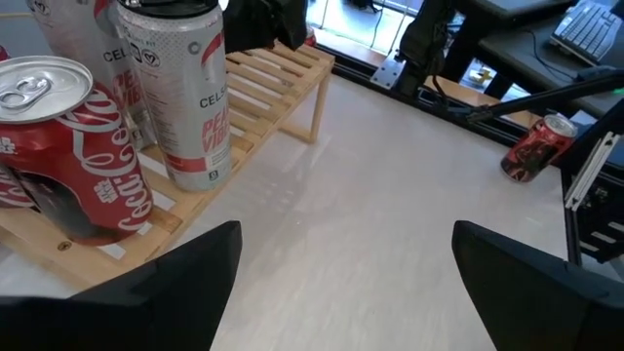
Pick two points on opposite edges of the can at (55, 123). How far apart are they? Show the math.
Physical size: about 12.5 cm
Endpoints: (31, 56), (100, 244)
Apparent size = sqrt((100 - 31)^2 + (244 - 56)^2) = 200 px
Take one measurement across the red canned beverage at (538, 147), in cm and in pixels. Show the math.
Physical size: about 6.0 cm
Endpoints: (525, 134), (551, 160)
Apparent size = sqrt((551 - 525)^2 + (160 - 134)^2) = 37 px
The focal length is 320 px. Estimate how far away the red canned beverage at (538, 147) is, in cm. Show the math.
Depth = focal length * physical size / apparent size = 320 * 6.0 / 37 = 51.9 cm
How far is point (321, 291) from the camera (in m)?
0.41
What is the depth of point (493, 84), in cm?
87.4
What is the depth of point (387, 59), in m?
0.78
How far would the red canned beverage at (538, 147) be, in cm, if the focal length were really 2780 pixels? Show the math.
Depth = focal length * physical size / apparent size = 2780 * 6.0 / 37 = 450.8 cm
